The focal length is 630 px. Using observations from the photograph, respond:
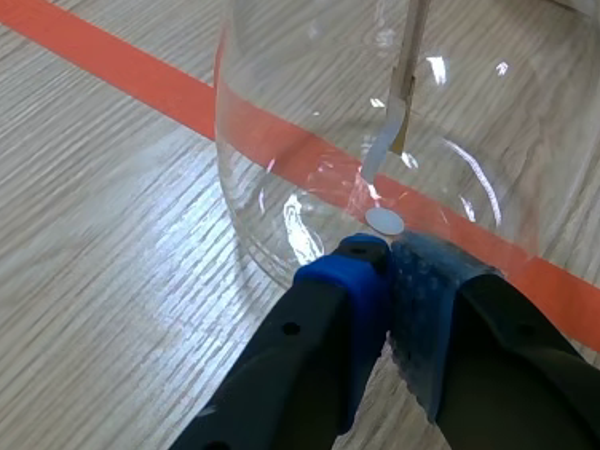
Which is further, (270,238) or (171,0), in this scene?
(171,0)

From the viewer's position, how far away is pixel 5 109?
21.7 cm

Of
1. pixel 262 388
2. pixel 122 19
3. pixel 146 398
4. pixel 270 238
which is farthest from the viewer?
pixel 122 19

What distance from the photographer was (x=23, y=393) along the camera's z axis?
0.16 m

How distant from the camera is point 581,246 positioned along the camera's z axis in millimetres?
187

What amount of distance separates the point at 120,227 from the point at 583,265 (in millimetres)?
139

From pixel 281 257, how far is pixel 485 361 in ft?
0.30

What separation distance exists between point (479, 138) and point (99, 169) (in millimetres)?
121

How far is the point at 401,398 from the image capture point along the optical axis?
0.522ft

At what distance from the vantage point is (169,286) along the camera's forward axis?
0.584 ft

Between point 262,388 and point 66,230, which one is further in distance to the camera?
point 66,230

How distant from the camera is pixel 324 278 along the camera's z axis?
0.357 feet

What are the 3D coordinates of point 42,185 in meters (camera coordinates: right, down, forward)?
(-0.079, -0.012, 0.198)

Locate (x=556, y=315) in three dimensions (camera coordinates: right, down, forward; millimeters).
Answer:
(73, 26, 173)

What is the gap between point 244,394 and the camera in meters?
0.08

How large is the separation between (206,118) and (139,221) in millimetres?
45

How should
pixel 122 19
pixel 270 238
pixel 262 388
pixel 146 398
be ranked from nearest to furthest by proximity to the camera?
pixel 262 388 → pixel 146 398 → pixel 270 238 → pixel 122 19

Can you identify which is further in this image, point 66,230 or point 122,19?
point 122,19

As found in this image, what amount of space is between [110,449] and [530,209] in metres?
0.14

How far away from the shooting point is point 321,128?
20.3 cm

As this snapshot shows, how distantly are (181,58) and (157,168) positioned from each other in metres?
0.05

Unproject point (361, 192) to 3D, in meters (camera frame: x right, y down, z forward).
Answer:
(0.018, -0.010, 0.184)

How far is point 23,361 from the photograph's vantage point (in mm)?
165
